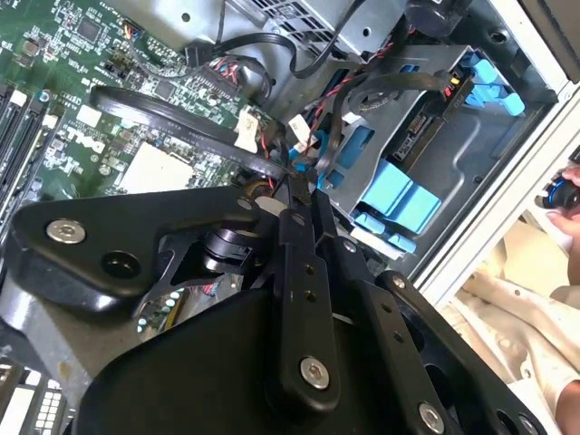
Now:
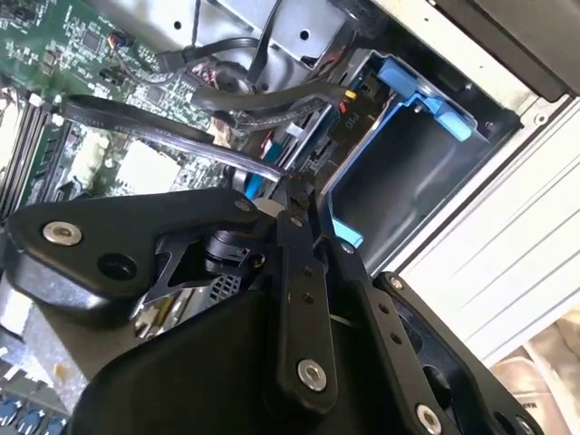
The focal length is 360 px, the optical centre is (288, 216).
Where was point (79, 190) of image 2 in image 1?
hidden
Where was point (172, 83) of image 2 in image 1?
[185, 78]
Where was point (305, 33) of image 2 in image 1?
[367, 30]
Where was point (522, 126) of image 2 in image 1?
[557, 101]
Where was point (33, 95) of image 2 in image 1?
[16, 91]
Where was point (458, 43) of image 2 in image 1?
[535, 41]
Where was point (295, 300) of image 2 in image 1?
on the gripper
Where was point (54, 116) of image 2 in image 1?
[46, 117]
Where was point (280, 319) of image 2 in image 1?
on the gripper
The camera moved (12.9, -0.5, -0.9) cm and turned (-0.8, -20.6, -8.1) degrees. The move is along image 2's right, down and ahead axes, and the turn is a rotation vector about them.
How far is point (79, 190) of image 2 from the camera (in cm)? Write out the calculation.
Match in image 1: hidden, so can't triangulate
Depth by eye ≈ 33.1 cm
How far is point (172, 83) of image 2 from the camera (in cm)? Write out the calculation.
Match in image 1: (185, 78)
Lens distortion: small
With the camera's turn undone = (185, 78) rotated by (0.8, 20.6, 8.1) degrees = (337, 72)
Parallax in x = 337 - 172 = 165 px
Pixels from centre = 337 - 288 = 49 px
Depth = (focal length * move right - pixels from centre * move ahead) / parallax = (360 * 12.9 - 49 * (-0.9)) / 165 = (4644 - (-44.1)) / 165 = 4688.1 / 165 = 28.4 cm
